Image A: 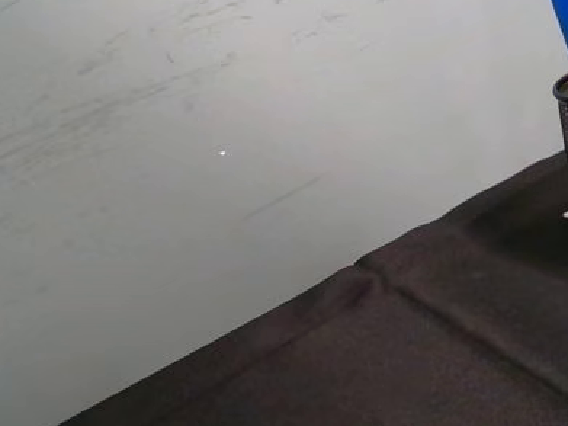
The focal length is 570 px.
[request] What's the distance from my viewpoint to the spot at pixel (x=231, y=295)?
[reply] ~75.4 centimeters.
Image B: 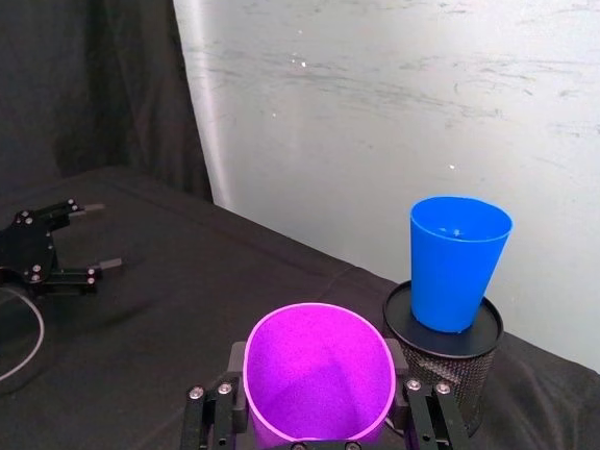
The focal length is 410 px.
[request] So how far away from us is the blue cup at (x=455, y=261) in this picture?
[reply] ~25.5 centimeters.
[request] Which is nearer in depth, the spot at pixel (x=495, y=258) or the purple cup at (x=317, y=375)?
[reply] The purple cup at (x=317, y=375).
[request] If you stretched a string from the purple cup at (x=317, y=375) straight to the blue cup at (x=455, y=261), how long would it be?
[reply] ~12.8 centimeters.
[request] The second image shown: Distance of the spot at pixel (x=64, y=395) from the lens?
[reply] ~35.8 centimeters.
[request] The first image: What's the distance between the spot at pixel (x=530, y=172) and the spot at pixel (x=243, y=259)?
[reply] ~37.9 centimeters.
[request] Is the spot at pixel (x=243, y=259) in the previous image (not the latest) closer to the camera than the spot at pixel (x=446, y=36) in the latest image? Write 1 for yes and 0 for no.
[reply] 0
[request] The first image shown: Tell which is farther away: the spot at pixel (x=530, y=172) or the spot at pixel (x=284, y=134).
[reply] The spot at pixel (x=284, y=134).
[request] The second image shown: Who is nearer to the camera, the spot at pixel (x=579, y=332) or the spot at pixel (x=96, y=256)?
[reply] The spot at pixel (x=96, y=256).
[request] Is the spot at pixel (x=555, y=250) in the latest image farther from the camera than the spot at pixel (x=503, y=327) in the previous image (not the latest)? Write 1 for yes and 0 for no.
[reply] 1
